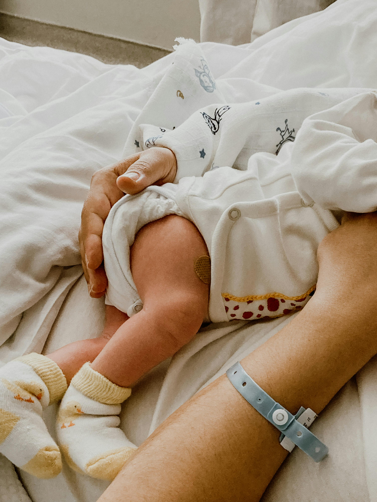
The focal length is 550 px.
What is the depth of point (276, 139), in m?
0.524
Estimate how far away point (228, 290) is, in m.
0.435
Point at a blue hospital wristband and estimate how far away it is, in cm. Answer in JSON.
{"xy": [276, 413], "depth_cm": 34.1}
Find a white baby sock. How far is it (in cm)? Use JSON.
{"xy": [93, 425], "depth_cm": 38.6}
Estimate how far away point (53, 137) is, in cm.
52.5
